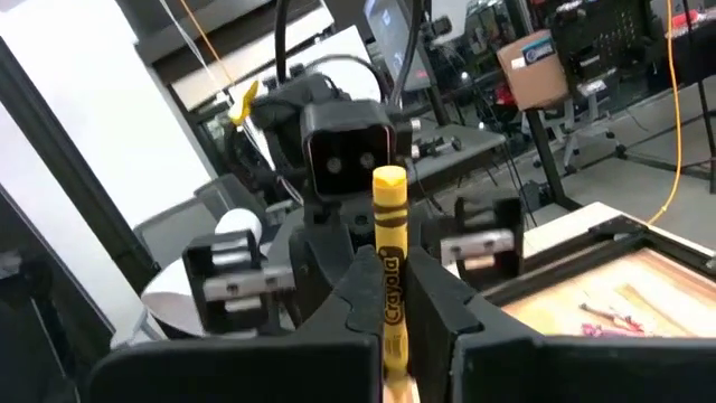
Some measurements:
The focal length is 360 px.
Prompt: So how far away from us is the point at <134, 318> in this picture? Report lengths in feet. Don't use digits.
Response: five feet

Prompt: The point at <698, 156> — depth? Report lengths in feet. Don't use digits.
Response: seven feet

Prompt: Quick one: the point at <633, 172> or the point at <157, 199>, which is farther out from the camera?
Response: the point at <157, 199>

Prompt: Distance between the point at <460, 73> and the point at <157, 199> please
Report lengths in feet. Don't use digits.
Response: nine feet

